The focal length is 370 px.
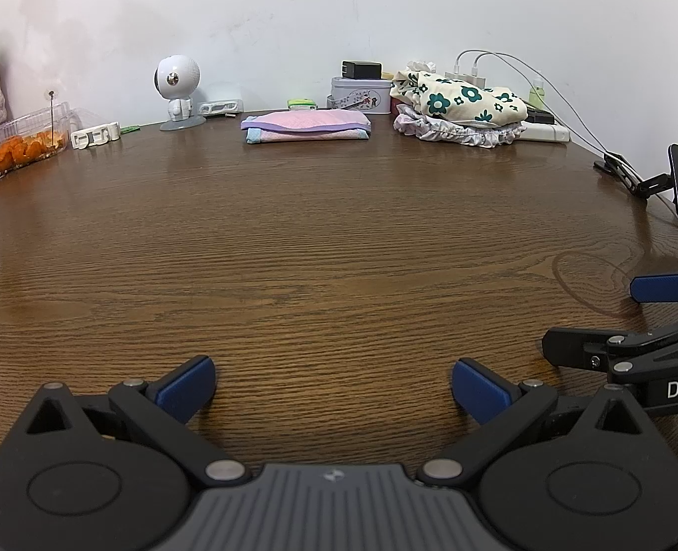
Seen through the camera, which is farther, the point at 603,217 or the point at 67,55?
the point at 67,55

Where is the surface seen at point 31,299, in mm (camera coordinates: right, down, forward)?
(-214, 18, 193)

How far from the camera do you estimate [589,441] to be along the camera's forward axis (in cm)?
6.0

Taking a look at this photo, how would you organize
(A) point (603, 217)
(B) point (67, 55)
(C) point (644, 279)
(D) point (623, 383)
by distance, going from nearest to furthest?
(D) point (623, 383), (C) point (644, 279), (A) point (603, 217), (B) point (67, 55)

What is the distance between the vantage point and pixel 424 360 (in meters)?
0.17

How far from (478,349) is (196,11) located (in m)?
0.73

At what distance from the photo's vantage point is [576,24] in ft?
1.89

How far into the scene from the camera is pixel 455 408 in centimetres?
14.7

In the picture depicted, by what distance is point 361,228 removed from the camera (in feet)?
0.89

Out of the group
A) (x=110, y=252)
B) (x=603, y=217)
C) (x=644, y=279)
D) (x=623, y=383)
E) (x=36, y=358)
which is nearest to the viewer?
(x=623, y=383)

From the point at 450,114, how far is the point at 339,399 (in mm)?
422

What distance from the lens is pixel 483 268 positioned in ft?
0.76

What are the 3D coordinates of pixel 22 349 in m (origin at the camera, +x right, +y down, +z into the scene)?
(-0.187, 0.045, 0.156)

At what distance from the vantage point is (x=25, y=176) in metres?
0.43

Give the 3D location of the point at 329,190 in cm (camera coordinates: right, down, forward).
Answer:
(-0.8, -7.6, 32.8)

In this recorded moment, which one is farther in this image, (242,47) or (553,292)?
(242,47)

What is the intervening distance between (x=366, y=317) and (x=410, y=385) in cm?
4.8

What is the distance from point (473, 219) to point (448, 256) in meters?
0.07

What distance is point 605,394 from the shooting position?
0.253ft

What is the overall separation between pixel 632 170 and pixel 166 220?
22.81 inches

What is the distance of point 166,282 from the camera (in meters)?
0.21

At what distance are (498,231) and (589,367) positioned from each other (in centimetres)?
15.8
